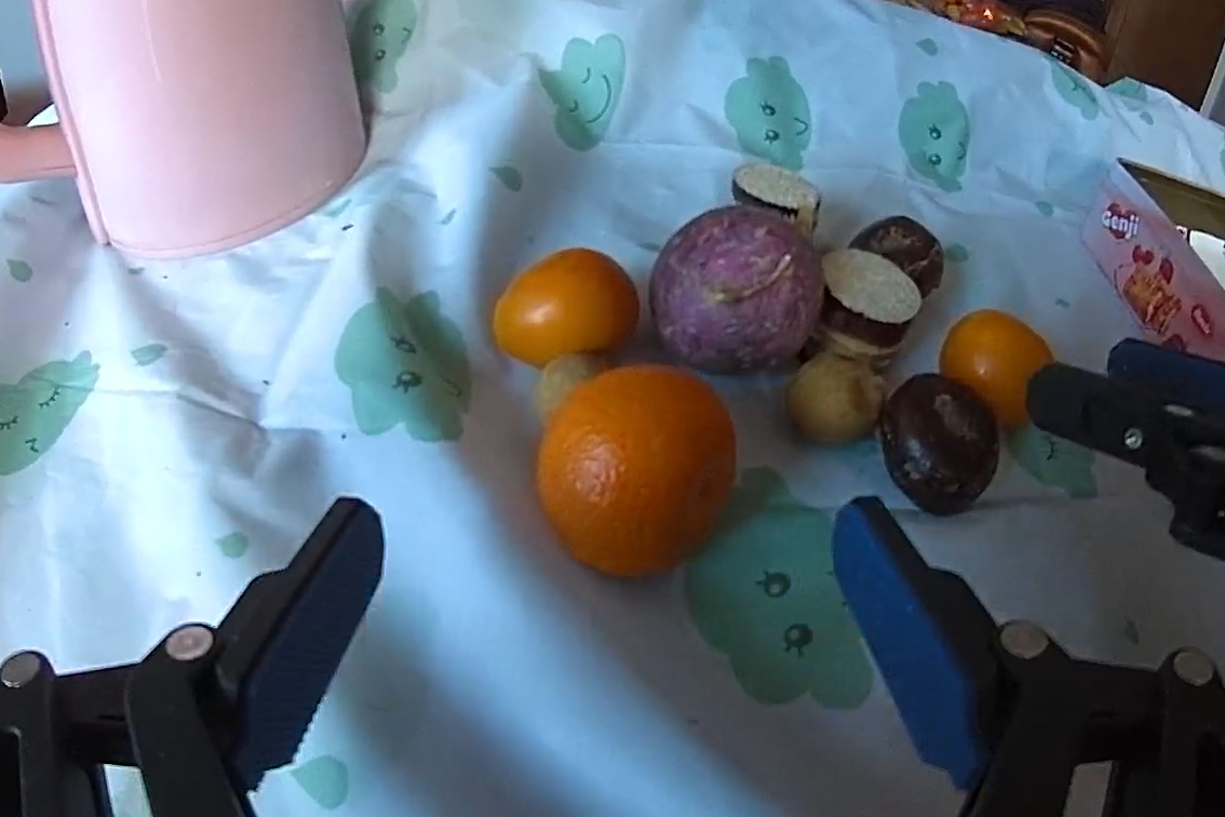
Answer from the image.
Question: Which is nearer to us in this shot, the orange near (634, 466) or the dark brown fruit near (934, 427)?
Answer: the orange

